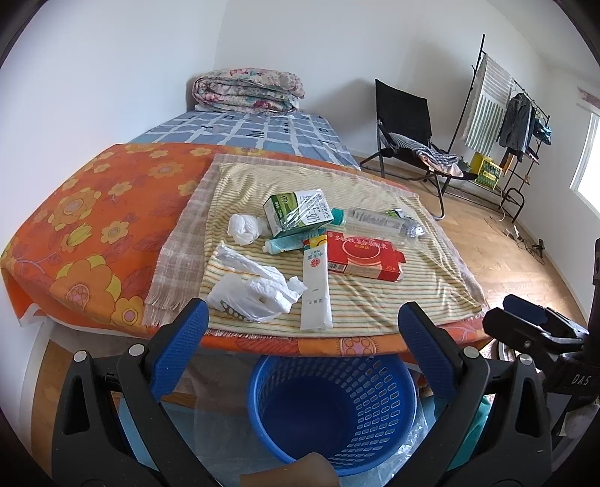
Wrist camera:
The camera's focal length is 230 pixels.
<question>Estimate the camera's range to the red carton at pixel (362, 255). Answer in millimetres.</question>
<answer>369 millimetres</answer>
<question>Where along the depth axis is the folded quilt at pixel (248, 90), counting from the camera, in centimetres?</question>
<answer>125.6 centimetres</answer>
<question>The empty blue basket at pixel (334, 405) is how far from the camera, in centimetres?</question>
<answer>43.3 centimetres</answer>
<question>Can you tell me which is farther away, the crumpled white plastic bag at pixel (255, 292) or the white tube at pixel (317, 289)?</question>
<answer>the white tube</answer>
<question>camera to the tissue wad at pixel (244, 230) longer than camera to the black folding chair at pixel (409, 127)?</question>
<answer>no</answer>
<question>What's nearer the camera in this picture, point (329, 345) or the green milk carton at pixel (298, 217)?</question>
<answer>point (329, 345)</answer>
